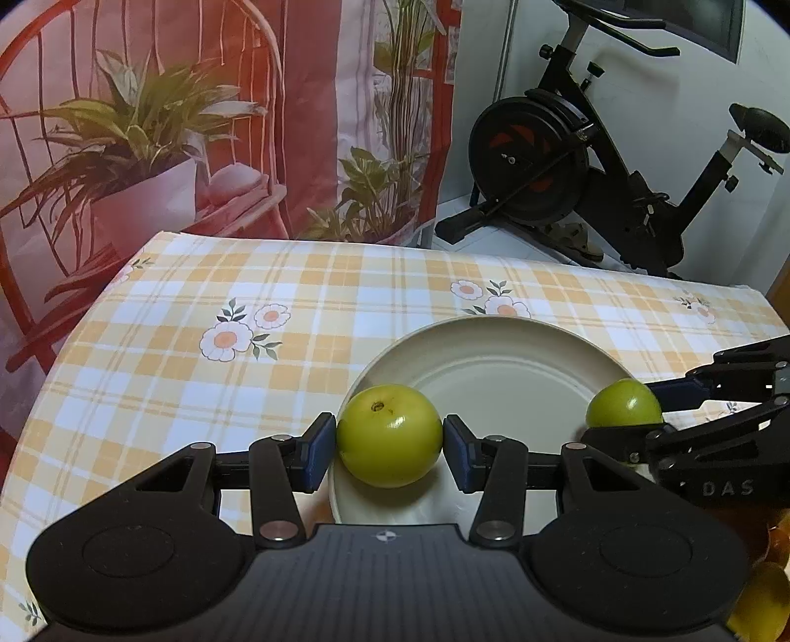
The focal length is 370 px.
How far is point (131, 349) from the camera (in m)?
0.23
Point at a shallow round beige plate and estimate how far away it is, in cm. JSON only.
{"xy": [525, 380], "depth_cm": 22.4}
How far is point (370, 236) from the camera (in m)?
0.77
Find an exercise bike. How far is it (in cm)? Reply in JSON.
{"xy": [533, 175], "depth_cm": 111.4}
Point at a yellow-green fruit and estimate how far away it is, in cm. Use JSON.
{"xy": [626, 402], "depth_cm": 16.3}
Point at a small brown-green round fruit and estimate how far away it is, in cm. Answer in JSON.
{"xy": [388, 426], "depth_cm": 14.0}
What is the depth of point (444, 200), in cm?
148.0
